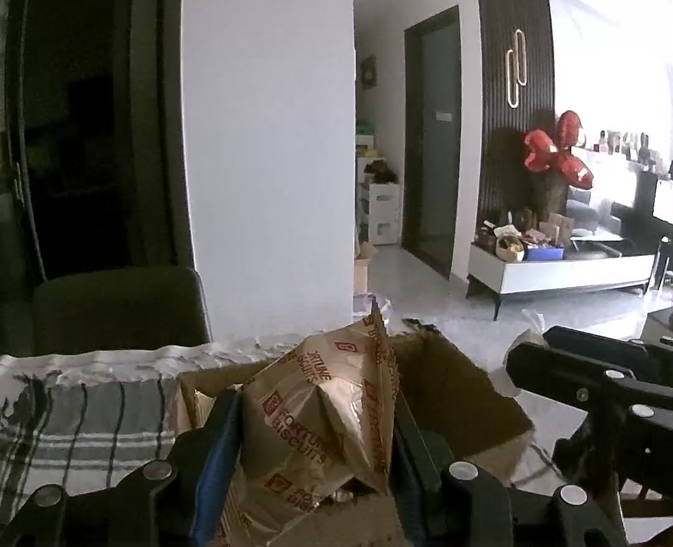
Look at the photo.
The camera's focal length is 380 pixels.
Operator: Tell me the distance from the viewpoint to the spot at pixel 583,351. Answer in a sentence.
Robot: From the viewpoint of this photo, the spot at pixel 583,351 is 5.4 inches away.
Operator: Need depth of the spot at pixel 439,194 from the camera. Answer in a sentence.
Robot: The range from the camera to the spot at pixel 439,194 is 116.7 inches.
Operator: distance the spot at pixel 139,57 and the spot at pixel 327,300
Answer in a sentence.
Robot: The direct distance between the spot at pixel 139,57 and the spot at pixel 327,300 works out to 47.4 inches.
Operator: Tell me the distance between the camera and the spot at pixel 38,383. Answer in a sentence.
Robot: The spot at pixel 38,383 appears at a camera distance of 17.3 inches.
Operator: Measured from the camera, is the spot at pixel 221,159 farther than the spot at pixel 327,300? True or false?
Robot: false
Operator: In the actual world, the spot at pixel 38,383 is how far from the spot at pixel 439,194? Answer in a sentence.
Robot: From the spot at pixel 38,383 to the spot at pixel 439,194 it is 116.0 inches.
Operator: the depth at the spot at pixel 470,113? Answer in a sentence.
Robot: From the viewpoint of this photo, the spot at pixel 470,113 is 90.2 inches away.
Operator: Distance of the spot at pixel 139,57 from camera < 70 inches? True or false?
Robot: true
